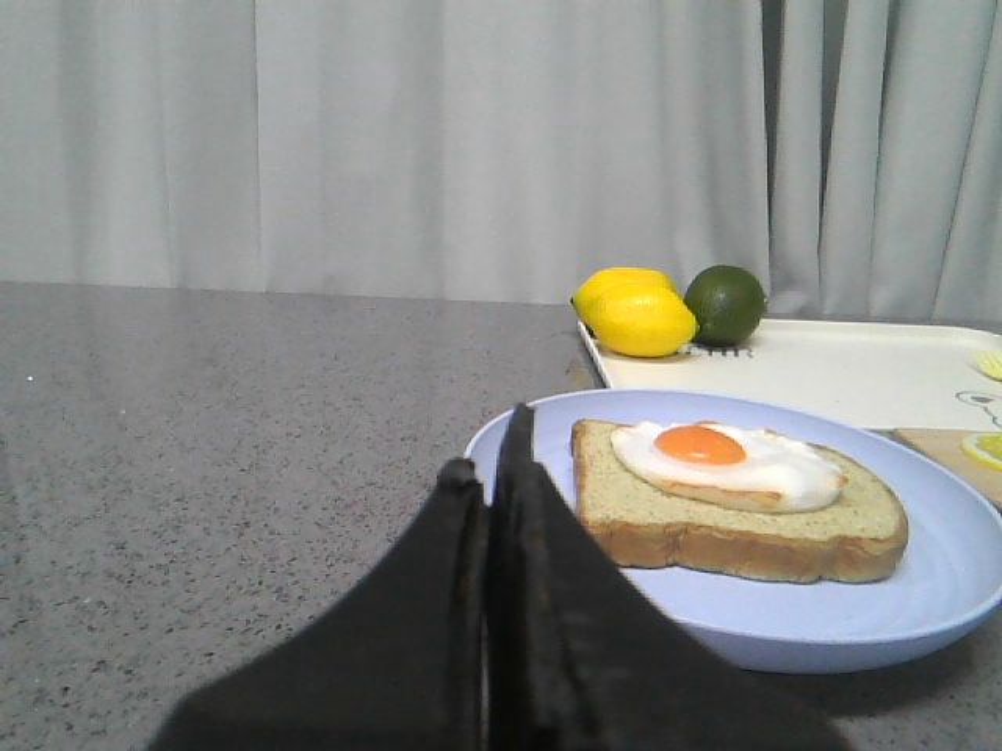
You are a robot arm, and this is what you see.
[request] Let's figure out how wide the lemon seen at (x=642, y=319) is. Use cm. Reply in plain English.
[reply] Width-wise, the lemon seen at (x=642, y=319) comes in at 8.0 cm.
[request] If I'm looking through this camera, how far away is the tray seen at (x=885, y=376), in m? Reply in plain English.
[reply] The tray seen at (x=885, y=376) sits 0.600 m from the camera.
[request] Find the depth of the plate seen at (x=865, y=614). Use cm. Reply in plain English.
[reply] Relative to the camera, the plate seen at (x=865, y=614) sits at a depth of 29.5 cm.
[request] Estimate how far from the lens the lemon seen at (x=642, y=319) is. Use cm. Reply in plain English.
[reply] From where the picture was taken, the lemon seen at (x=642, y=319) is about 58.8 cm away.
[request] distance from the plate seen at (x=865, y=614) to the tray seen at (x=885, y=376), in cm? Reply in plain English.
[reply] A string stretched from the plate seen at (x=865, y=614) to the tray seen at (x=885, y=376) would measure 35.3 cm.
